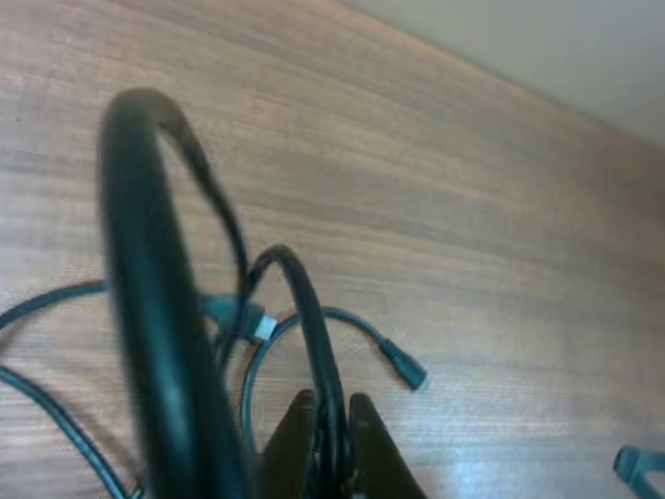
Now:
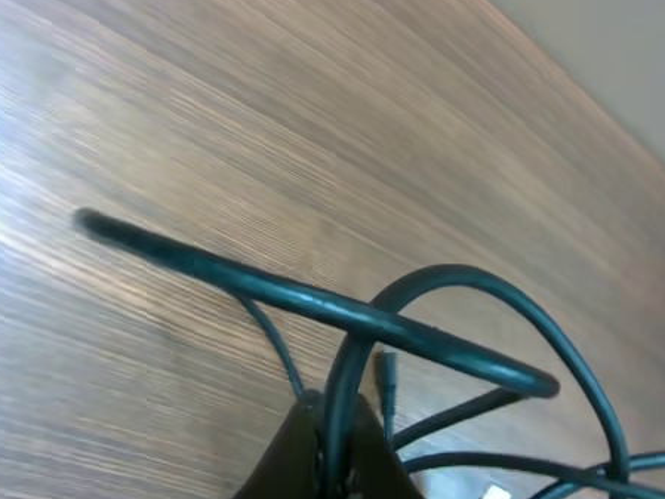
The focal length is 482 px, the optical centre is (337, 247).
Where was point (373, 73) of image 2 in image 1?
[151, 85]
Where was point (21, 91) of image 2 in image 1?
out of view
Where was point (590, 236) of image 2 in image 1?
[448, 170]
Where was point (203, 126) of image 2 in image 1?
out of view
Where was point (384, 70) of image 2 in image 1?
[163, 78]
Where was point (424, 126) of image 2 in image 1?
[229, 122]
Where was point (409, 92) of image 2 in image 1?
[201, 92]
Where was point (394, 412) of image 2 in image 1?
hidden
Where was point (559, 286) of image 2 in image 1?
[431, 232]
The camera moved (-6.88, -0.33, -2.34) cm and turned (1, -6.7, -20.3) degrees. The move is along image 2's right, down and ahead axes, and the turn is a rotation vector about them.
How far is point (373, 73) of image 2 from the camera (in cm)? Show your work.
Match in image 1: (151, 85)
Lens distortion: small
With the camera's turn undone = (151, 85) rotated by (-1, 6.7, 20.3) degrees = (276, 56)
Disparity in x = 276 − 373 = -97 px
Pixels from centre = 276 − 337 = -61 px
Depth = (focal length × move right − pixels from centre × move ahead) / disparity = (482 × (-6.88) − (-61) × (-2.34)) / (-97) = (-3316.16 − 142.74) / (-97) = -3458.9 / (-97) = 35.7 cm
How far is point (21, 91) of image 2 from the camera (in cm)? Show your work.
Match in image 1: out of view, so can't triangulate
Depth ≈ 23.4 cm
